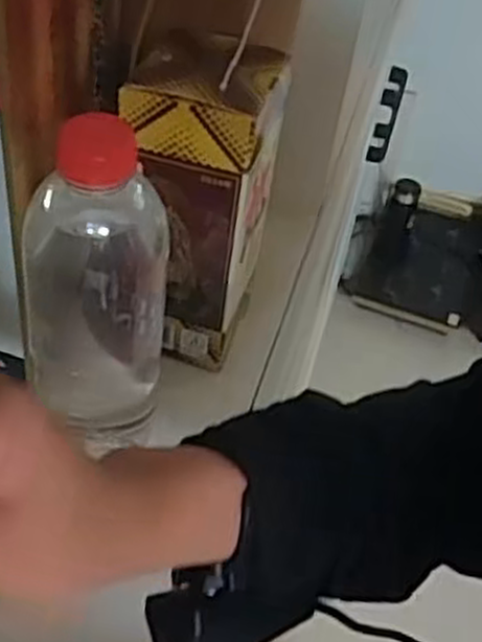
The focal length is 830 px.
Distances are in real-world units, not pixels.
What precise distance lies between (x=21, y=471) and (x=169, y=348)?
1.206 ft

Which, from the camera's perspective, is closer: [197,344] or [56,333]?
[56,333]

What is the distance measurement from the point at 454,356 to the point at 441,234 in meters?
0.31

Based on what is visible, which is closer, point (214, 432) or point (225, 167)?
point (214, 432)

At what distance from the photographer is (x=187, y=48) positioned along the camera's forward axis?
1.656 feet

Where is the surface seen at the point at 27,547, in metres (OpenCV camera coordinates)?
(-0.064, 0.068, 0.254)

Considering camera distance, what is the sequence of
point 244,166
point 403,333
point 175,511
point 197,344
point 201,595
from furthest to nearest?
1. point 403,333
2. point 197,344
3. point 244,166
4. point 201,595
5. point 175,511

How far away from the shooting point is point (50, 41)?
1.331ft

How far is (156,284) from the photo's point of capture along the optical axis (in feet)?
1.66

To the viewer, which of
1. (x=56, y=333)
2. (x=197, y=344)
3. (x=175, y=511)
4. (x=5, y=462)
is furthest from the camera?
(x=197, y=344)

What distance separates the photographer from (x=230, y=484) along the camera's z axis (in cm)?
31.7

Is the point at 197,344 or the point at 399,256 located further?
the point at 399,256

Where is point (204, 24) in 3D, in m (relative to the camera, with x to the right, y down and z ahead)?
(-0.023, -0.190, 0.519)

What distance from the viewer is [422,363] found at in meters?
1.77

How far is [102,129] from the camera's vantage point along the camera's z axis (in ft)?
1.27

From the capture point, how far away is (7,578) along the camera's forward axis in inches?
9.87

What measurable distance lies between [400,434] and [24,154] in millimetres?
228

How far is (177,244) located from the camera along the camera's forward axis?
539mm

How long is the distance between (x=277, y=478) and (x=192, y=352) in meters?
0.26

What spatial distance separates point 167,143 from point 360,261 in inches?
56.07

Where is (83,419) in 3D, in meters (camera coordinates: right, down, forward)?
(-0.101, 0.063, 0.532)

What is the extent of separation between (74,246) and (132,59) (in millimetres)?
125

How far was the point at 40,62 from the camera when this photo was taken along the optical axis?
1.309 feet
